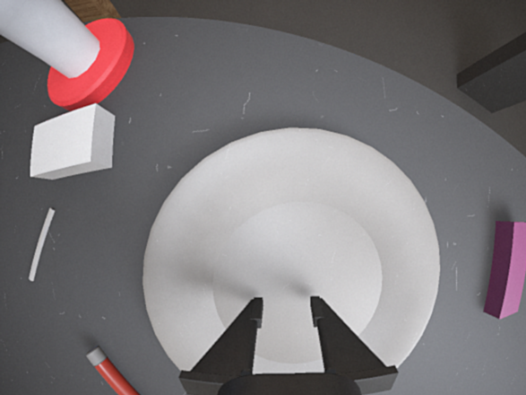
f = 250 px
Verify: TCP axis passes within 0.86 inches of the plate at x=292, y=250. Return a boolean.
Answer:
false
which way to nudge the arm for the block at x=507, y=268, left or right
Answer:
right
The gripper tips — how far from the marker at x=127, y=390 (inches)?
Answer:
6.6 inches
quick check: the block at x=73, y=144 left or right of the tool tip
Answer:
left
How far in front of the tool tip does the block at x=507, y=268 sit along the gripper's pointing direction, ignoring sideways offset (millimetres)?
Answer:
8 millimetres
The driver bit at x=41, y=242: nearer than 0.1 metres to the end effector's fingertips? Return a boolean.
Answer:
false
